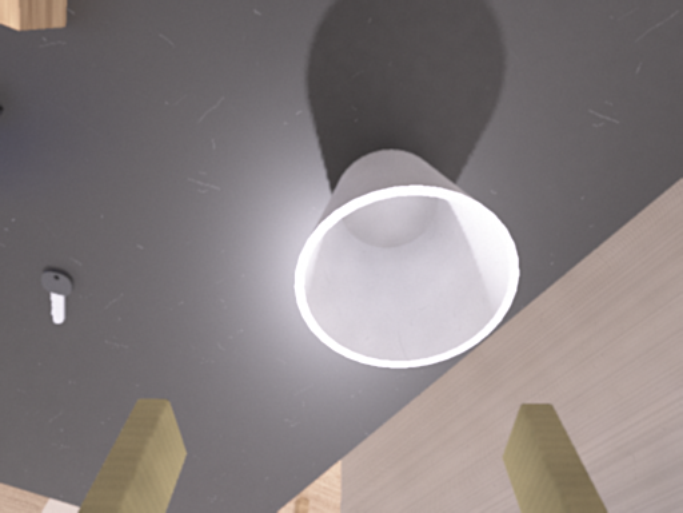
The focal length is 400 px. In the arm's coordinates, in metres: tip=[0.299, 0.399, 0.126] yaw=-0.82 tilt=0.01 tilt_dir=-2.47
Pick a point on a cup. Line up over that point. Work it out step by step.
Cup: pixel (404, 265)
Going straight down, the gripper lands at: (346, 206)
Offset right in the picture ≈ 0.035 m
Offset up in the picture ≈ -0.030 m
Picture right, in the arm's axes = (cos(yaw), sin(yaw)) = (cos(-0.82), sin(-0.82)) = (0.682, -0.731)
Picture up, in the arm's axes = (-sin(yaw), cos(yaw)) = (0.731, 0.682)
Move = offset right * picture right + offset up * picture up = 0.035 * (0.682, -0.731) + (-0.030) * (0.731, 0.682) = (0.002, -0.046) m
New position = tip + move = (0.299, 0.399) + (0.002, -0.046) = (0.301, 0.353) m
Distance to move = sqrt(0.002^2 + (-0.046)^2) = 0.046 m
Lined up before the move (within 0.02 m)? 0.046 >= 0.02, so no
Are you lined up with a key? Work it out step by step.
Key: pixel (58, 290)
Going straight down, the gripper lands at: (346, 206)
Offset right in the picture ≈ -0.194 m
Offset up in the picture ≈ -0.065 m
Picture right, in the arm's axes = (cos(yaw), sin(yaw)) = (cos(-0.82), sin(-0.82)) = (0.682, -0.731)
Picture up, in the arm's axes = (-sin(yaw), cos(yaw)) = (0.731, 0.682)
Move = offset right * picture right + offset up * picture up = -0.194 * (0.682, -0.731) + (-0.065) * (0.731, 0.682) = (-0.180, 0.097) m
New position = tip + move = (0.299, 0.399) + (-0.180, 0.097) = (0.119, 0.496) m
Distance to move = sqrt((-0.180)^2 + 0.097^2) = 0.204 m
Lined up (within 0.02 m)? 0.204 >= 0.02, so no
